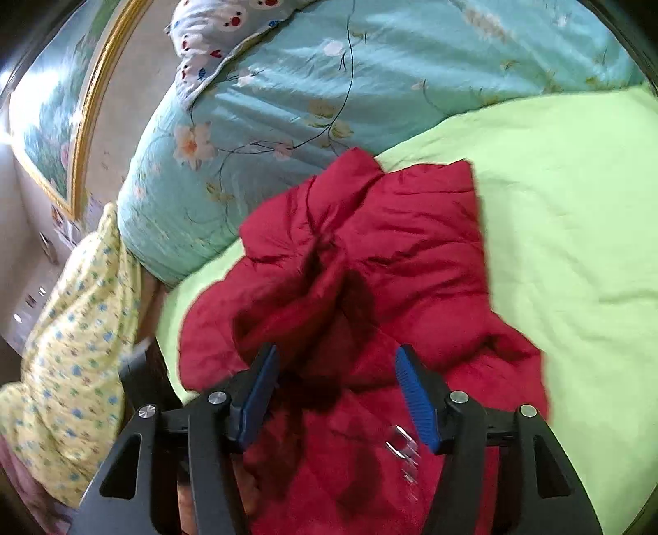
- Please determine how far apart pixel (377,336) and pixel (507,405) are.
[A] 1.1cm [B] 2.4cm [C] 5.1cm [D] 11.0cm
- [D] 11.0cm
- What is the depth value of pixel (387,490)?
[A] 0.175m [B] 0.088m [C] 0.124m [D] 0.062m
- [C] 0.124m
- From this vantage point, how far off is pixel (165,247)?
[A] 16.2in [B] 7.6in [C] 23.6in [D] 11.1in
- [C] 23.6in
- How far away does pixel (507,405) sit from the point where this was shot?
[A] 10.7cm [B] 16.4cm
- [A] 10.7cm
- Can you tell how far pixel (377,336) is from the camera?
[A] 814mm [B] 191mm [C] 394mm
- [B] 191mm
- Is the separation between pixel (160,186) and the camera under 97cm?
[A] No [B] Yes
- [B] Yes
